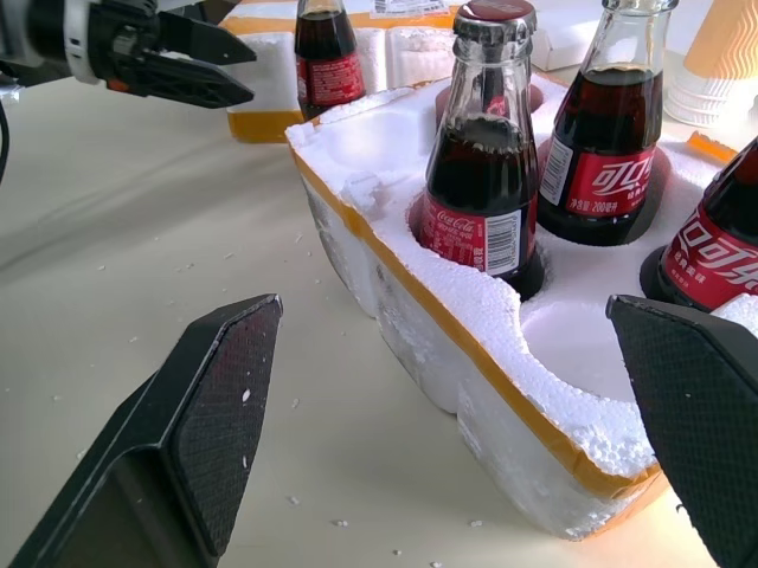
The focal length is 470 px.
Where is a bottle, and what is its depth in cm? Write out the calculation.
Position in the image: (596, 176)
Edges: (562, 106), (660, 129)
Size in the image = sqrt((660 - 562)^2 + (129 - 106)^2) = 101 px
Physical size: about 4.5 cm
Distance from the camera = focal length * physical size / size in the image = 470 * 4.5 / 101 = 20.9 cm
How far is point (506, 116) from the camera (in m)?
0.18
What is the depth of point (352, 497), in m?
0.23
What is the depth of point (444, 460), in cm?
23.6
